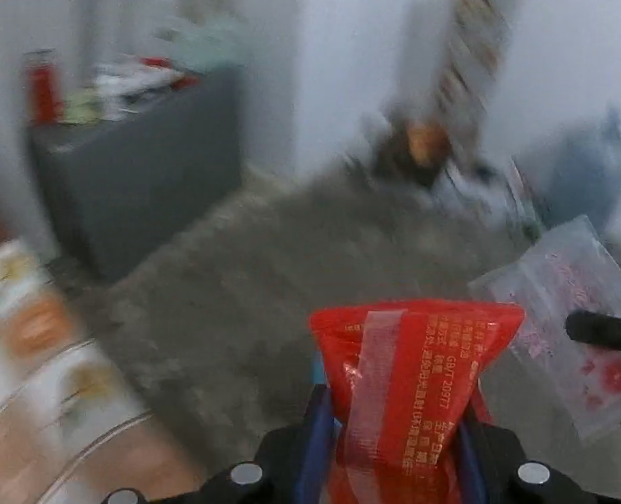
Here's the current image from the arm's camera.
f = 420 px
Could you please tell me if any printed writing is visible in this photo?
Yes, there is.
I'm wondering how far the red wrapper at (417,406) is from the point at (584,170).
128 cm
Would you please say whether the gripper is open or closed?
The gripper is partly closed, with its fingers around a red packet.
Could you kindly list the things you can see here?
Red packet, clear bag with red markings, grey box-like furniture, patterned fabric, blurry clutter, gripper
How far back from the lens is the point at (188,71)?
104 cm
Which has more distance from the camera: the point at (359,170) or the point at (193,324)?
the point at (359,170)
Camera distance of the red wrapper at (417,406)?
10 cm
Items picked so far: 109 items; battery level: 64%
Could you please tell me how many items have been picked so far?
So far, 109 items have been picked.
